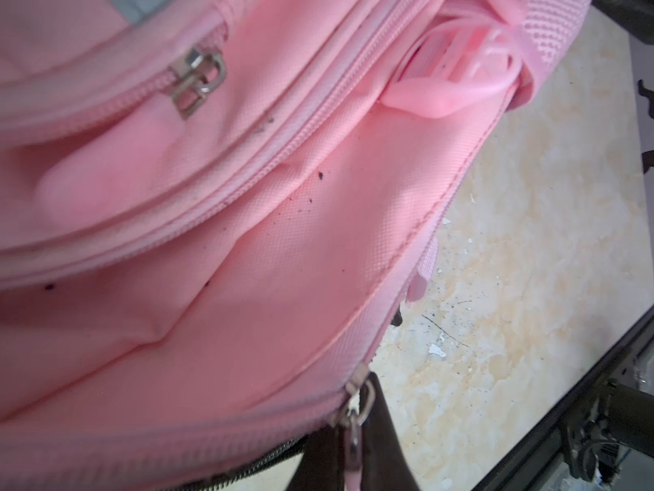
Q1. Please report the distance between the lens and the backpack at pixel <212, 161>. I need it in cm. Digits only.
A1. 8.0

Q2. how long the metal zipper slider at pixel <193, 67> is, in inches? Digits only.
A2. 0.7

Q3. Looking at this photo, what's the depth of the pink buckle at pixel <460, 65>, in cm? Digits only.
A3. 8.8

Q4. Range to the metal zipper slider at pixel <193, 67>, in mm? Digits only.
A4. 70

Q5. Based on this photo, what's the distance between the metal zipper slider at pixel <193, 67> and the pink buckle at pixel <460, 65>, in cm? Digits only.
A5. 7.9

